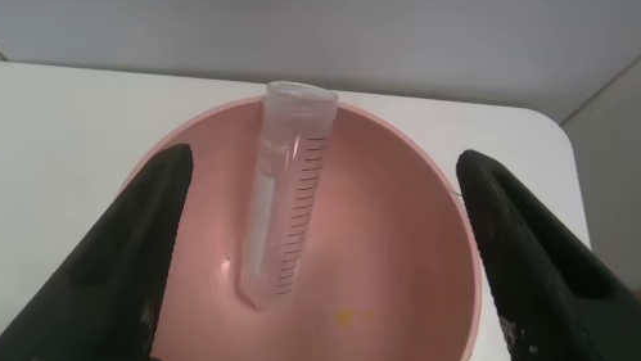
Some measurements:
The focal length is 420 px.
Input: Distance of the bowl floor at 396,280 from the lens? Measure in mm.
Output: 208 millimetres.
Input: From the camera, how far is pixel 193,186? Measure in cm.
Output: 19.9 centimetres.
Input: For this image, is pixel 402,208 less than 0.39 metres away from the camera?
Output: Yes.
